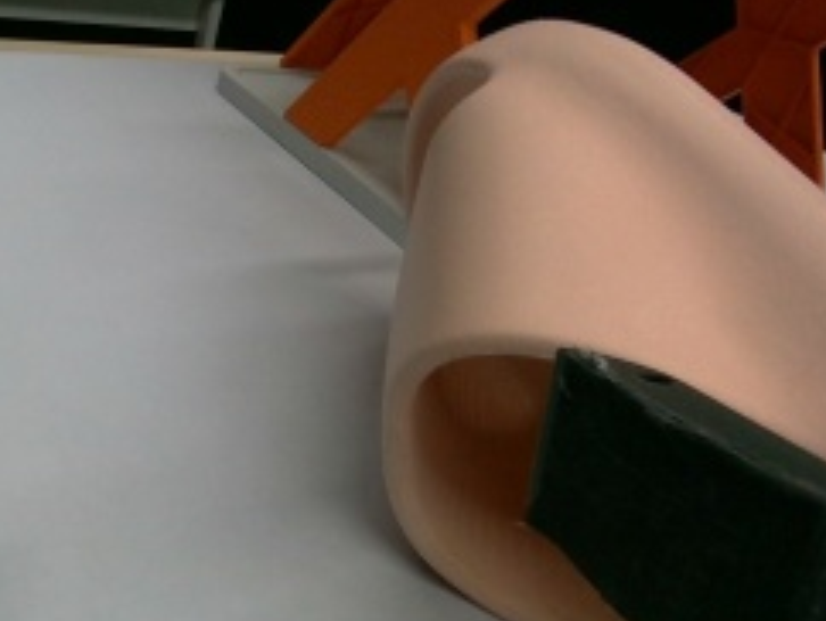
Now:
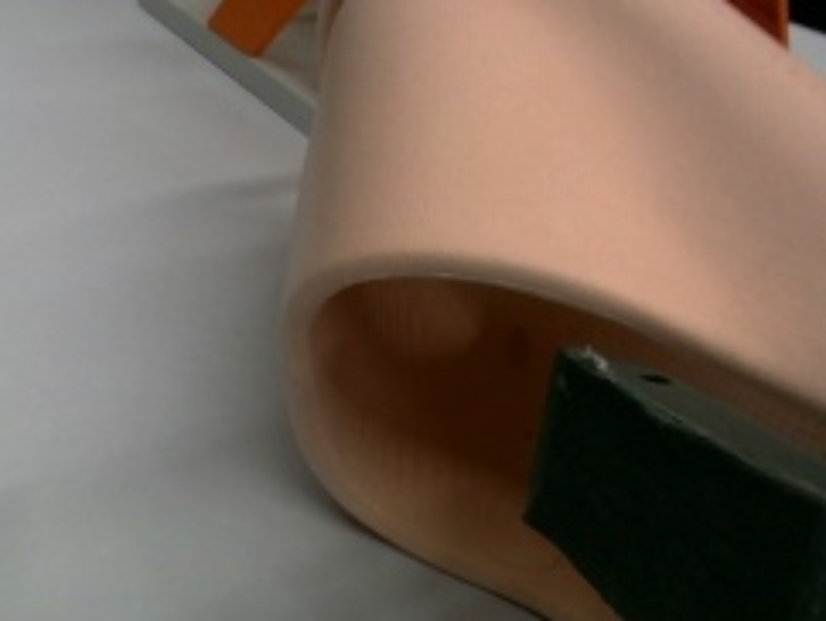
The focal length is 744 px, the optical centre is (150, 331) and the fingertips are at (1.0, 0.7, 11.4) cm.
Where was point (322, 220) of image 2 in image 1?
[430, 300]
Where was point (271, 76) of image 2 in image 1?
[342, 167]
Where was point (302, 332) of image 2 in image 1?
[409, 397]
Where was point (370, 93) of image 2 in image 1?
[466, 197]
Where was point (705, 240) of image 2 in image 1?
[753, 343]
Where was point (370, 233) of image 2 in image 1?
[471, 314]
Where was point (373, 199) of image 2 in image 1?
[480, 287]
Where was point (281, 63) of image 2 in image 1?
[353, 155]
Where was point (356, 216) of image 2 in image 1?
[464, 300]
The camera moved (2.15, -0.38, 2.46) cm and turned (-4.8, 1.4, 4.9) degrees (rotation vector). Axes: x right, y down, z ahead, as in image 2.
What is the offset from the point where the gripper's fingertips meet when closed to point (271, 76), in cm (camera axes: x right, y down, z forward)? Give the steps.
Same point in image 1: (342, 167)
Lens distortion: small
With the camera's turn undone = (342, 167) rotated by (4.8, -1.4, -4.9) degrees = (309, 86)
Disparity in x = 309 - 271 = 38 px
Pixels from centre = 309 - 150 = 159 px
Depth = (focal length * move right - pixels from centre * move ahead) / disparity = (744 * 2.15 - 159 * 2.46) / 38 = (1599.6 - 391.14) / 38 = 1208.46 / 38 = 31.8 cm
Right of the camera = (x - centre x) * depth / focal length = (271 - 150) * 31.8 / 744 = 5.2 cm
Down from the camera = (y - centre y) * depth / focal length = (76 - 331) * 31.8 / 744 = -10.9 cm
Offset = (right, down, depth) - fingertips = (5.2, -10.9, 31.8) - (1.0, 0.7, 11.4) = (4.2, -11.6, 20.4) cm
Between the fingers? no
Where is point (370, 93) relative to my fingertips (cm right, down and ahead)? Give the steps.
Same point in image 1: (466, 197)
Lens distortion: small
With the camera's turn undone = (466, 197) rotated by (4.8, -1.4, -4.9) degrees = (436, 107)
Disparity in x = 436 - 370 = 66 px
Pixels from centre = 436 - 150 = 286 px
Depth = (focal length * move right - pixels from centre * move ahead) / disparity = (744 * 2.15 - 286 * 2.46) / 66 = (1599.6 - 703.56) / 66 = 896.04 / 66 = 13.6 cm
Right of the camera = (x - centre x) * depth / focal length = (370 - 150) * 13.6 / 744 = 4.0 cm
Down from the camera = (y - centre y) * depth / focal length = (93 - 331) * 13.6 / 744 = -4.4 cm
Offset = (right, down, depth) - fingertips = (4.0, -4.4, 13.6) - (1.0, 0.7, 11.4) = (3.0, -5.1, 2.2) cm
Between the fingers? no
